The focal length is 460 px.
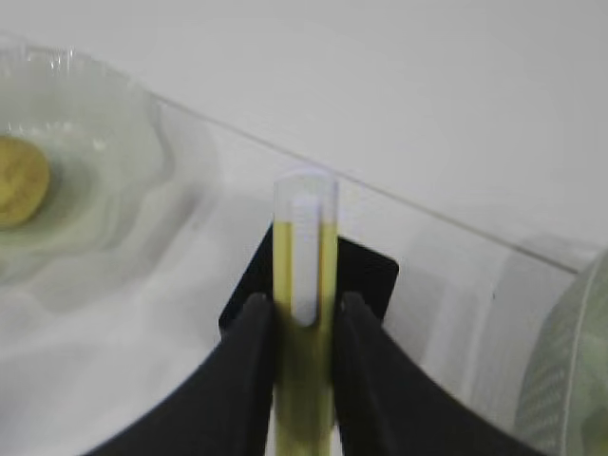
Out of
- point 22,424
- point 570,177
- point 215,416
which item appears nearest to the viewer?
point 215,416

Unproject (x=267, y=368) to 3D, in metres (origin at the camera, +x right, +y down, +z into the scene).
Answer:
(-0.008, 0.032, 0.096)

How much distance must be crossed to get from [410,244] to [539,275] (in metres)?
0.103

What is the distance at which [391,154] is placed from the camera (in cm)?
43.1

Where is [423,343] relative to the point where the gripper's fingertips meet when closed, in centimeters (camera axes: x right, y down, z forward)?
(8.5, 7.0, 21.2)

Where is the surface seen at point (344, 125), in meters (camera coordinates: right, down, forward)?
(0.037, -0.081, 0.447)

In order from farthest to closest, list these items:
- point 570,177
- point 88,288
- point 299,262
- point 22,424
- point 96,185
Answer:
point 570,177, point 96,185, point 88,288, point 22,424, point 299,262

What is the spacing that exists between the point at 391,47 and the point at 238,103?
18.7cm

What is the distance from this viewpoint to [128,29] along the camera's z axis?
0.500 m

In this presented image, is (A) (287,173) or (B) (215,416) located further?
(A) (287,173)

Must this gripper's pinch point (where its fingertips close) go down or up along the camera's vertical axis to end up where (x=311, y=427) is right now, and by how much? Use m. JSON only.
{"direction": "down", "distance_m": 0.025}

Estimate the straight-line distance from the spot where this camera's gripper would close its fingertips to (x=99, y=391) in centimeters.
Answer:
24.1

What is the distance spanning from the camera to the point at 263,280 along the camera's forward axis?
0.242 meters

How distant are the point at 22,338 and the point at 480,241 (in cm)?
34.7

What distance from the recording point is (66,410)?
0.966 ft

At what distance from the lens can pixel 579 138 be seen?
1.501ft

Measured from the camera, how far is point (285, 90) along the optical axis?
1.533 ft

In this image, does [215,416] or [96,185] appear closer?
[215,416]

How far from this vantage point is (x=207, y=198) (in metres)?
0.389

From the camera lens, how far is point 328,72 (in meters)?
0.485

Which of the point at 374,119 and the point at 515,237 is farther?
the point at 374,119

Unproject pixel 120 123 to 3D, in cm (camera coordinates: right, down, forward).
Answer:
(-15.5, -7.2, 39.0)

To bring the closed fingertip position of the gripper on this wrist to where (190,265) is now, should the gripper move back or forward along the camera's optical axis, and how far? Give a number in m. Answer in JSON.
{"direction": "forward", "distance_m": 0.233}

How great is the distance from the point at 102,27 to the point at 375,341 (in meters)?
0.517

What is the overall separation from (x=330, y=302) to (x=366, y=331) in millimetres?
18

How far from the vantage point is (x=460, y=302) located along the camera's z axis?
1.156 feet

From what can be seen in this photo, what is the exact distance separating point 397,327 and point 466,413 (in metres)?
0.278
